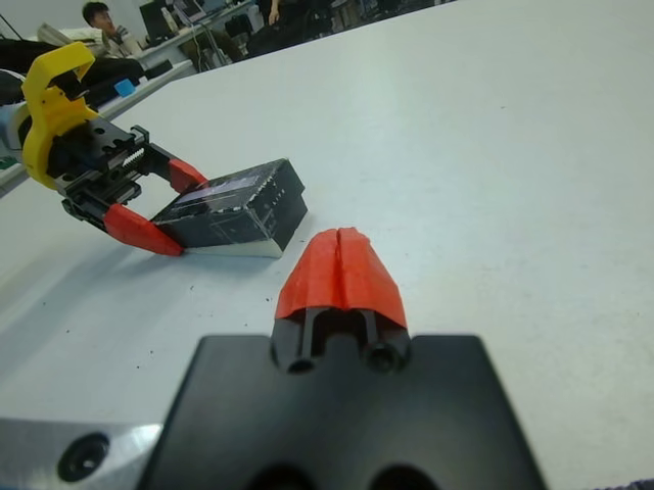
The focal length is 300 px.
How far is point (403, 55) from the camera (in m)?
0.393
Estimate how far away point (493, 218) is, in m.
0.170
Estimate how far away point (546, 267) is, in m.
0.141
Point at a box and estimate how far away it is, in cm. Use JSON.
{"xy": [248, 211], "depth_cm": 17.9}
